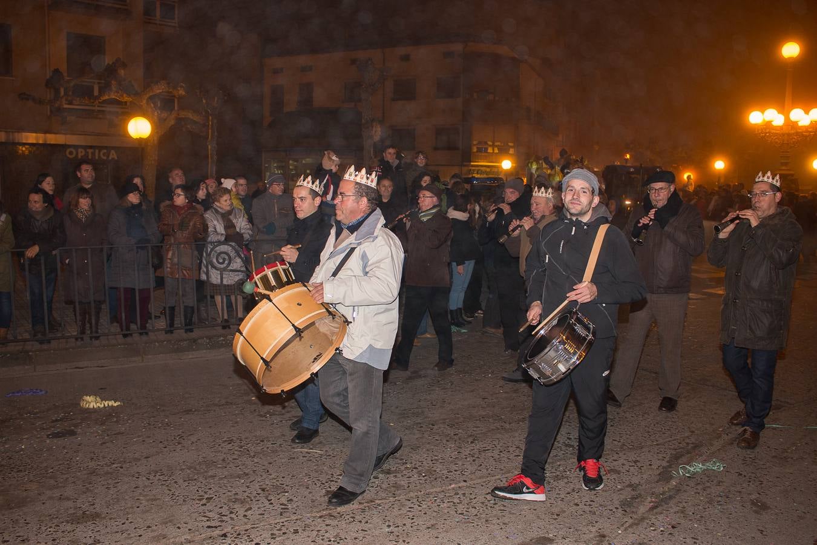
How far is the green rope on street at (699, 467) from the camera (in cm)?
485.5
